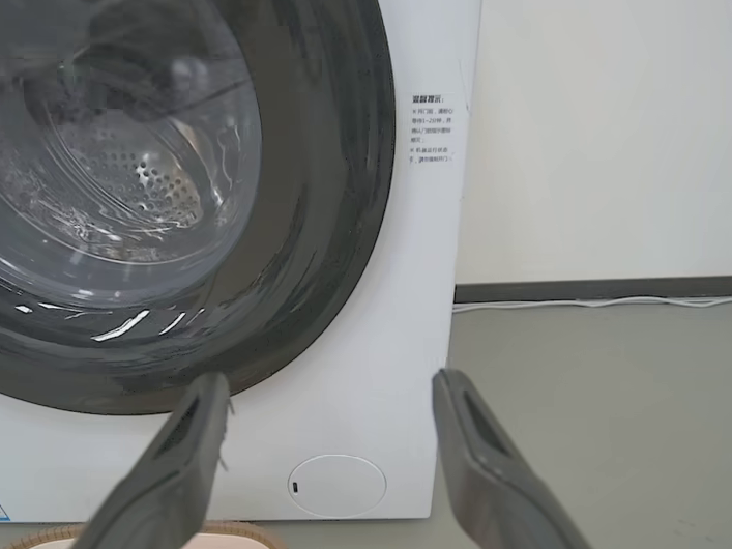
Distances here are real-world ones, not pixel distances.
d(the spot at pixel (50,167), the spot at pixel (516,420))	65.4 centimetres
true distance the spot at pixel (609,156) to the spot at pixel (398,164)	62.3 centimetres
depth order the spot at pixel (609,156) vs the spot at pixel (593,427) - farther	the spot at pixel (609,156)
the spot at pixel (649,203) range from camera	92.6 centimetres
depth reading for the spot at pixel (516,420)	74.2 centimetres
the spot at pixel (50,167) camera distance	41.0 centimetres
